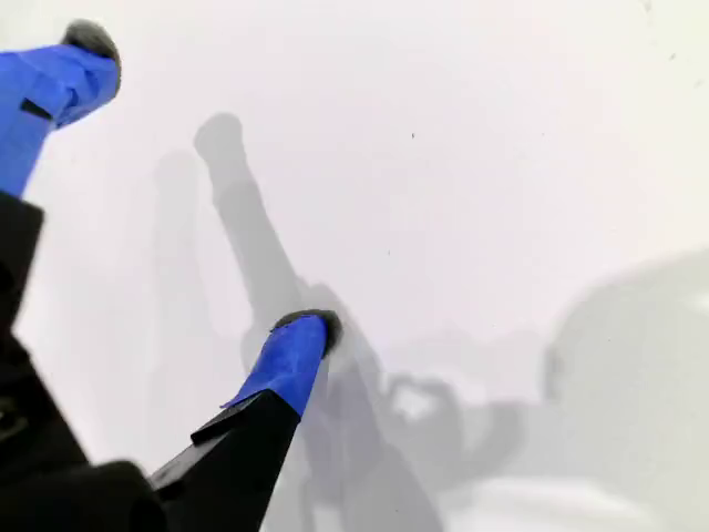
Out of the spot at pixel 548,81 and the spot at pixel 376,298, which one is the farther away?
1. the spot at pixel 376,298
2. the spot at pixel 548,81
1
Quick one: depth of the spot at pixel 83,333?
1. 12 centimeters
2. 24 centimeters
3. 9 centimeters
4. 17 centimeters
4
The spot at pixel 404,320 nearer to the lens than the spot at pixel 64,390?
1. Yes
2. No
1
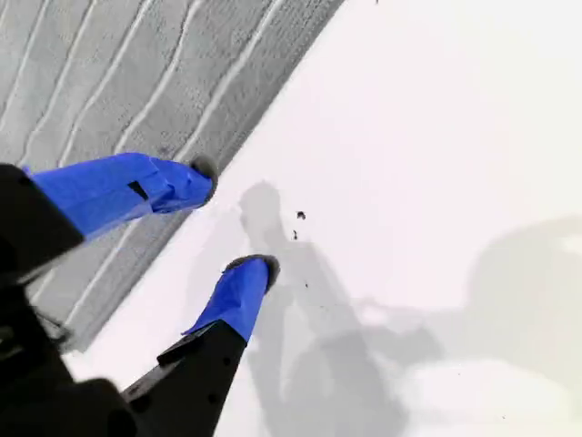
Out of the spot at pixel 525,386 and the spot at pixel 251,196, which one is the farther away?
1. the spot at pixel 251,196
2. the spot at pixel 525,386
1
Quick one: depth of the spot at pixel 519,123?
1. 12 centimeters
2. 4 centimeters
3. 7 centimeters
1
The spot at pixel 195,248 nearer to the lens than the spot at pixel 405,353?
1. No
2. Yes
1
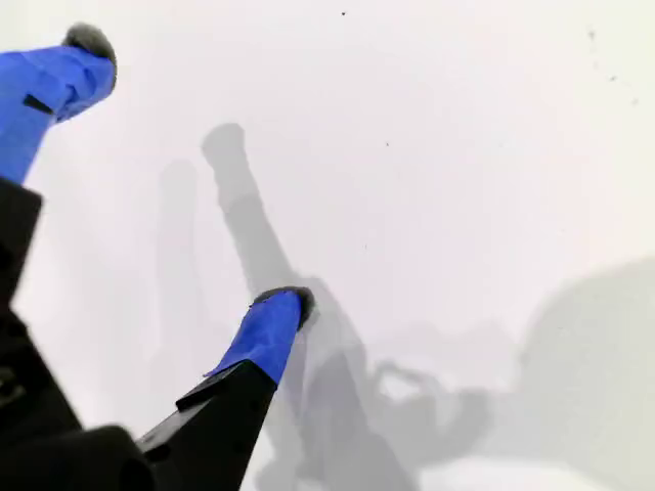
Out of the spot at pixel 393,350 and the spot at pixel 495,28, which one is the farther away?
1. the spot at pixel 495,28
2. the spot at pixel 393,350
2
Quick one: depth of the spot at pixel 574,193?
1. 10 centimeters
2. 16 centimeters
1
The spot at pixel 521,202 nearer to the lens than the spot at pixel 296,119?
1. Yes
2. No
1
